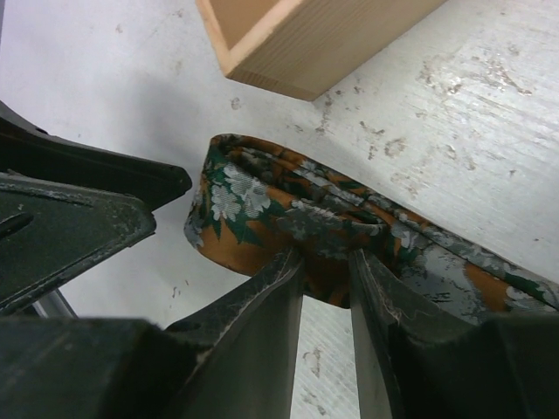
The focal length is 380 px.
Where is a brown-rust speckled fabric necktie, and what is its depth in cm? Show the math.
Pixel: (275, 202)
Endpoints: (199, 187), (531, 311)
Size in the image = √((531 - 199)² + (311 - 187)²) = 354 px
True size ≈ 13.0 cm
Distance from the camera = focal length · true size / size in the image = 380 · 13.0 / 354 = 14.0 cm
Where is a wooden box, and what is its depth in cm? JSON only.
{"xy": [291, 44], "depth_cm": 13.4}
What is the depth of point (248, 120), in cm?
20.5
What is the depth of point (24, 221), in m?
0.12
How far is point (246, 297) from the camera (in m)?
0.09
